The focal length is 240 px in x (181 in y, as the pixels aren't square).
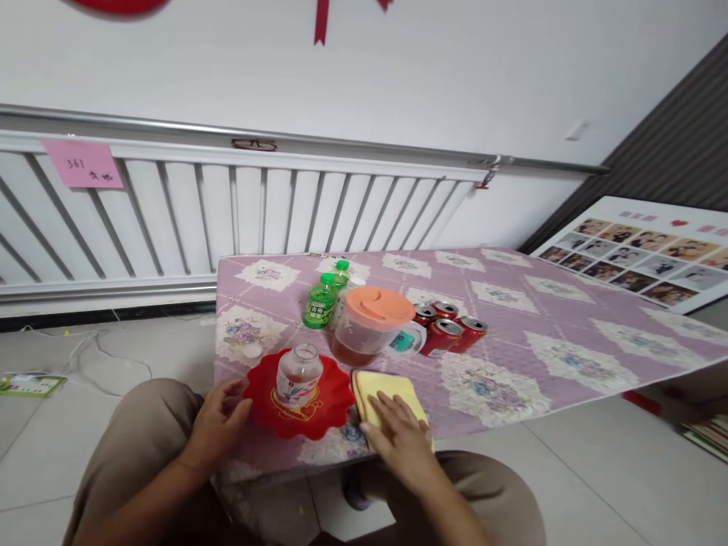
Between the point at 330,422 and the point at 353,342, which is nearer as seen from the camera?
the point at 330,422

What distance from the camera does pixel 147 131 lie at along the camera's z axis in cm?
47.6

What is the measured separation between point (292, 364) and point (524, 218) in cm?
190.5

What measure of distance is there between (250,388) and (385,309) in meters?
0.306

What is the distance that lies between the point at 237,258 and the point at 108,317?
30.93 inches

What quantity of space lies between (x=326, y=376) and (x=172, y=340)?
0.891m

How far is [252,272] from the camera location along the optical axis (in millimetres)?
769

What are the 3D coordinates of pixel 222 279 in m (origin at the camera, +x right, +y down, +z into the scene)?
(-0.456, 0.030, 0.691)

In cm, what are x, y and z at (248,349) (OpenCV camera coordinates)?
(-25.0, 22.6, 47.8)

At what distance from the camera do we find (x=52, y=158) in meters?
0.393

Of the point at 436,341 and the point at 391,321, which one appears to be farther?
the point at 436,341

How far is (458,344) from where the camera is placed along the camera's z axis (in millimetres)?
627

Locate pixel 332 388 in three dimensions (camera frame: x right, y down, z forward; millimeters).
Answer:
(-61, 293, 455)

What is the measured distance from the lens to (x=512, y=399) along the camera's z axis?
1.905 feet

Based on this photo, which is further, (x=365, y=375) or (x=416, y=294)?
(x=416, y=294)

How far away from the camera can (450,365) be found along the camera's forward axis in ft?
2.034

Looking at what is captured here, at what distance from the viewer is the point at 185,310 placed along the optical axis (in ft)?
3.177

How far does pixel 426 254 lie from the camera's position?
1.284 meters

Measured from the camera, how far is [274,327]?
565 mm

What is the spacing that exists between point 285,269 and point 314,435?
63.4 cm

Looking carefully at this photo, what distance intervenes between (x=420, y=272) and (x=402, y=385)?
644 millimetres

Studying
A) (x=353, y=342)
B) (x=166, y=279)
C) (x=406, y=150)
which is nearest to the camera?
(x=353, y=342)

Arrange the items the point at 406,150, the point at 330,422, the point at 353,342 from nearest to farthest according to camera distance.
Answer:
the point at 330,422
the point at 353,342
the point at 406,150
